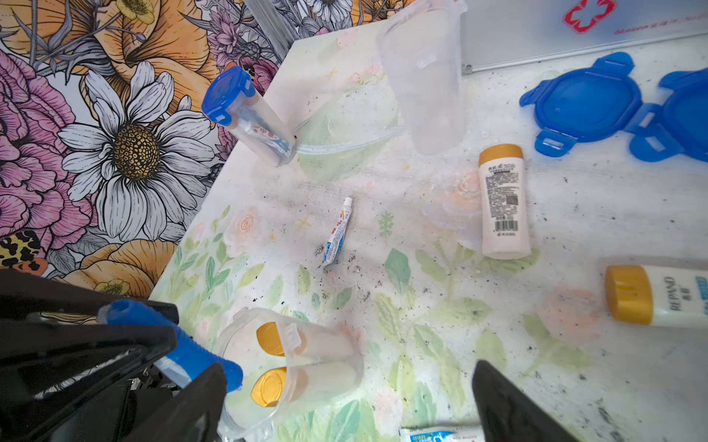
**What's the depth of the blue lid at (232, 83) in this frame?
A: 36 centimetres B: 170 centimetres C: 78 centimetres**
A: 36 centimetres

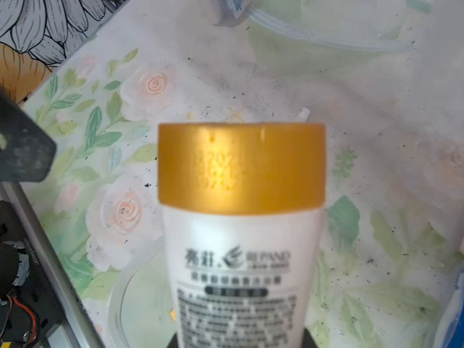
**What's the depth of the yellow-orange cap at (228, 168) in this frame?
A: 6 centimetres B: 4 centimetres C: 16 centimetres D: 10 centimetres**
A: 6 centimetres

